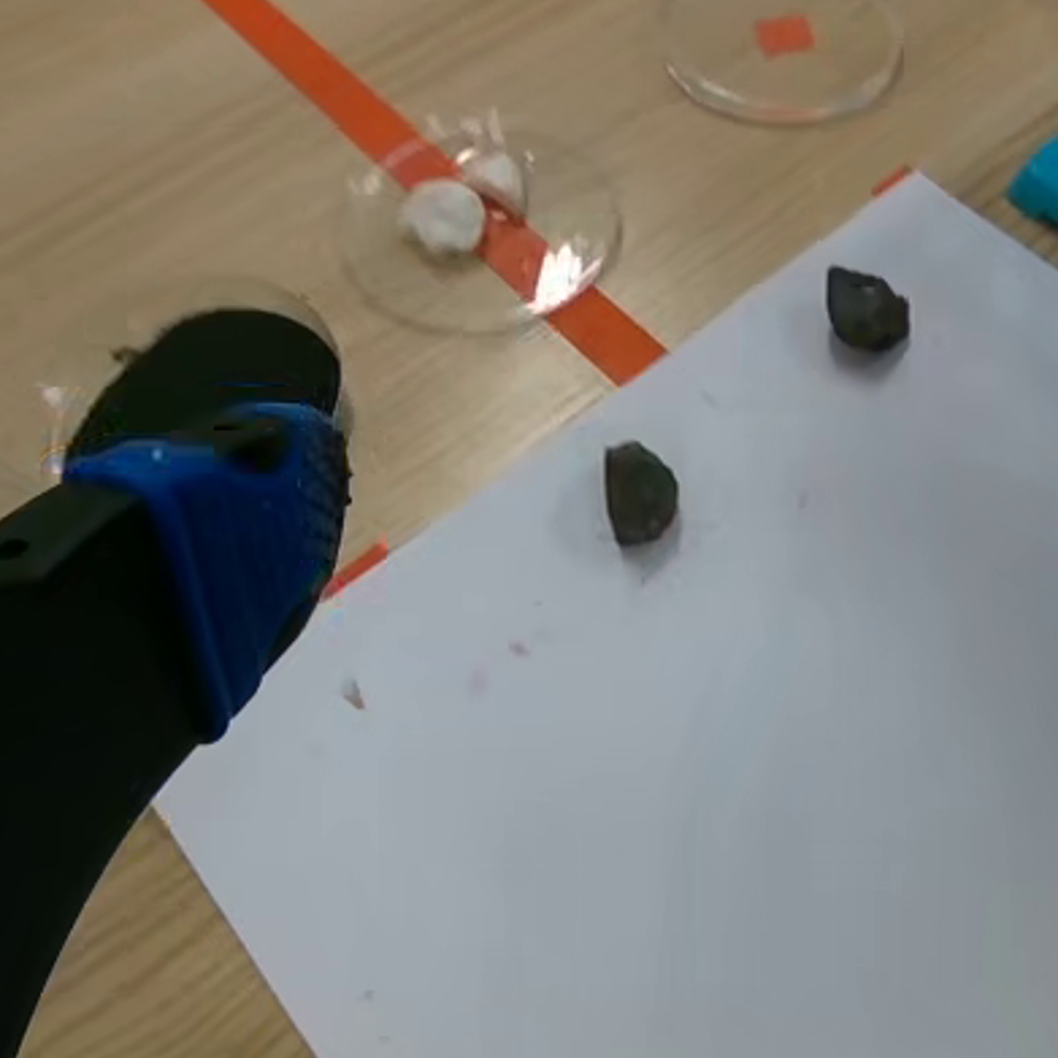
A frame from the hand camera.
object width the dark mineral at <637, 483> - 19 mm
